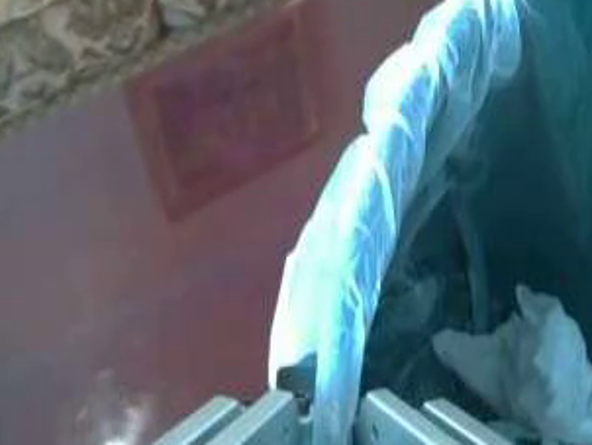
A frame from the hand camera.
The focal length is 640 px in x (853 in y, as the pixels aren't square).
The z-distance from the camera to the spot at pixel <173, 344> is 614 millimeters.
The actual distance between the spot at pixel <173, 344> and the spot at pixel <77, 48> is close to 698 millimeters.
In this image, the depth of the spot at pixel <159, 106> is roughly 800 millimeters.
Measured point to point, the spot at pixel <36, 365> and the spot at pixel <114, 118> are 271 millimeters apart.
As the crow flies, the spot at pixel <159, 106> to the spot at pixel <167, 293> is 227 millimeters.
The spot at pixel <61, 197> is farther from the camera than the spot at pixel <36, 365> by 116 millimeters.
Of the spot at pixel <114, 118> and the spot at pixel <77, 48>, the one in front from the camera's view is the spot at pixel <114, 118>.
